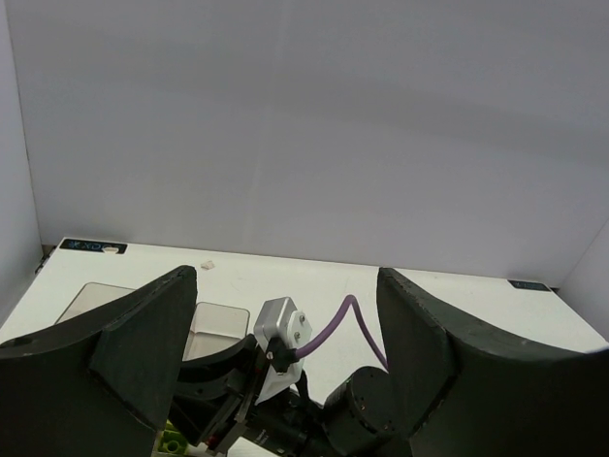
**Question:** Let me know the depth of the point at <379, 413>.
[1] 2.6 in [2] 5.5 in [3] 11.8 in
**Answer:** 3

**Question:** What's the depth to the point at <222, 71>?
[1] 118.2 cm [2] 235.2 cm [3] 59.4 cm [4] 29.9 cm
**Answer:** 3

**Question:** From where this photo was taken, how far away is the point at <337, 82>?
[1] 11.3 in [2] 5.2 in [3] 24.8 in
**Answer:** 3

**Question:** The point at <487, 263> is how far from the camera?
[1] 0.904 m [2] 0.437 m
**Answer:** 1

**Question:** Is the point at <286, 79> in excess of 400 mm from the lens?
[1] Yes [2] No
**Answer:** 1

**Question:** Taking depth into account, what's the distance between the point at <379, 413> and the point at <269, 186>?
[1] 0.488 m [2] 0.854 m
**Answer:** 1

